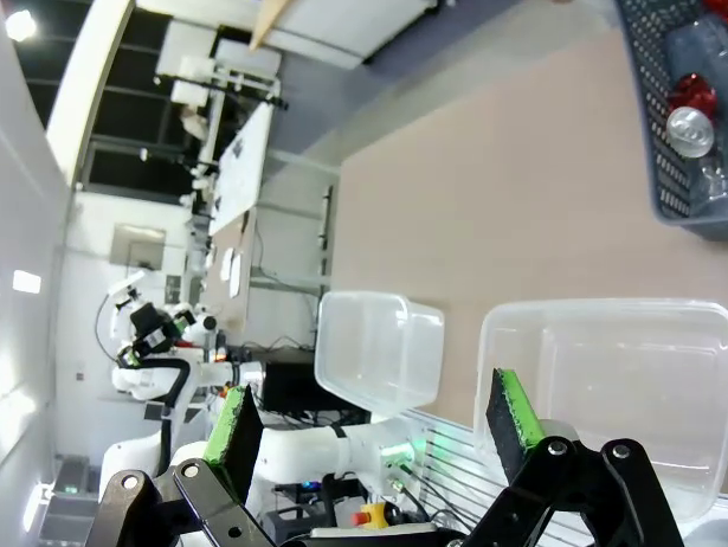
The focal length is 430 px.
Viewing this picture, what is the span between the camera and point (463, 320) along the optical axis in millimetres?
703

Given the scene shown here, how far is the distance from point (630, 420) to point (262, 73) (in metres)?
5.026

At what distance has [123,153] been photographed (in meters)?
4.436

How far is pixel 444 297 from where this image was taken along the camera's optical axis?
2.464 feet

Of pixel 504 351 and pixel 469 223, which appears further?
pixel 469 223

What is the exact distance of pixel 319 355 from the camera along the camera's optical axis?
3.734 feet

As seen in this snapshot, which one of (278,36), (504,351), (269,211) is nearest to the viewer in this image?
(504,351)

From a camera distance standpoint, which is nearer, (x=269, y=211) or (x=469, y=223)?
(x=469, y=223)

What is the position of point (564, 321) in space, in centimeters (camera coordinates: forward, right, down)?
(53.5, 27.0, 6.3)

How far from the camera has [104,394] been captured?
4.486 meters

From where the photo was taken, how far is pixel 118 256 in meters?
4.490

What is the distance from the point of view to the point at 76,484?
13.253ft

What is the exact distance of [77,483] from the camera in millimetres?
4079

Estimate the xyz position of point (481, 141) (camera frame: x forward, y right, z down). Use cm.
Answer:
(71.1, 20.5, -23.2)

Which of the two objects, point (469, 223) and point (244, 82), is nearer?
point (469, 223)

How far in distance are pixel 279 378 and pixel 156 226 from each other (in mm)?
3344

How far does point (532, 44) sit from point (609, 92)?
143.0cm

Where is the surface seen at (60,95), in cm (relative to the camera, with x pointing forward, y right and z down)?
(389.3, -359.7, -215.6)

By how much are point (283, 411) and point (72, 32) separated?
519.9cm

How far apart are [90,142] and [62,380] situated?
2908mm

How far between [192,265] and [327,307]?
412.9 cm

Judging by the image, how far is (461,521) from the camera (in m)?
0.796

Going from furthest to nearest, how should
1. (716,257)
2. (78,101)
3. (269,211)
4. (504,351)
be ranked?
(78,101), (269,211), (504,351), (716,257)
